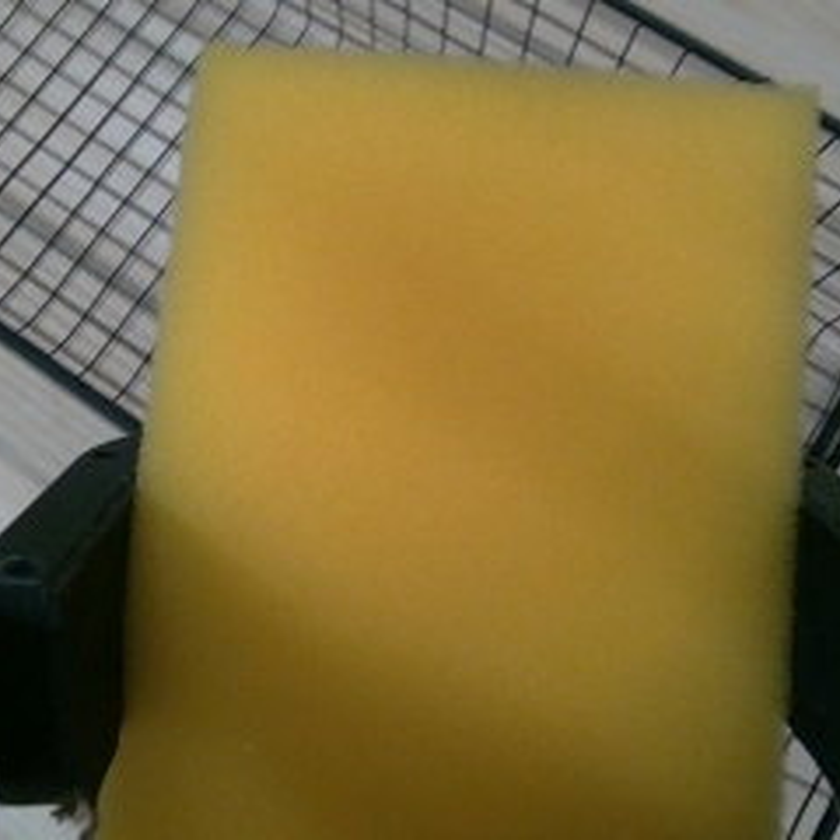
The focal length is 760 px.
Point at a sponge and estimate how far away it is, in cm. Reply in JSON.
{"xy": [481, 460], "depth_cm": 6.8}
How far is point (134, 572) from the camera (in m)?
0.072
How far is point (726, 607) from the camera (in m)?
0.068
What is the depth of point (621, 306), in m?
0.068
